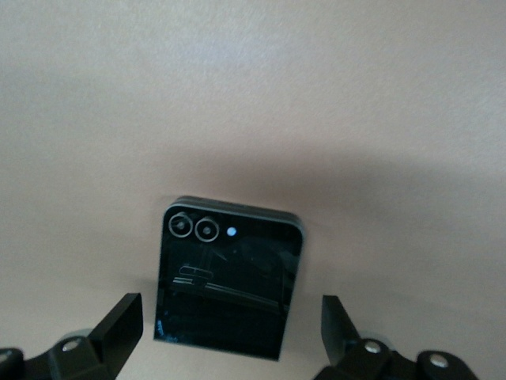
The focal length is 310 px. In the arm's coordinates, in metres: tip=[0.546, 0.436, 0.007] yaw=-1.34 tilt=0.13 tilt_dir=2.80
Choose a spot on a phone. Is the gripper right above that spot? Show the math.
Phone: pixel (231, 256)
Where the gripper would land: (234, 302)
Gap right in the picture ≈ -0.001 m
Gap up in the picture ≈ 0.027 m
Picture right, in the arm's axes = (cos(yaw), sin(yaw)) = (cos(-1.34), sin(-1.34)) = (0.229, -0.973)
Picture up, in the arm's axes = (-sin(yaw), cos(yaw)) = (0.973, 0.229)
Move = gap right * picture right + gap up * picture up = -0.001 * (0.229, -0.973) + 0.027 * (0.973, 0.229) = (0.026, 0.007) m
Goal = tip + move = (0.546, 0.436) + (0.026, 0.007) = (0.572, 0.443) m
Length of the move = sqrt(0.026^2 + 0.007^2) = 0.027 m
Lined up (within 0.02 m)? 0.027 >= 0.02, so no
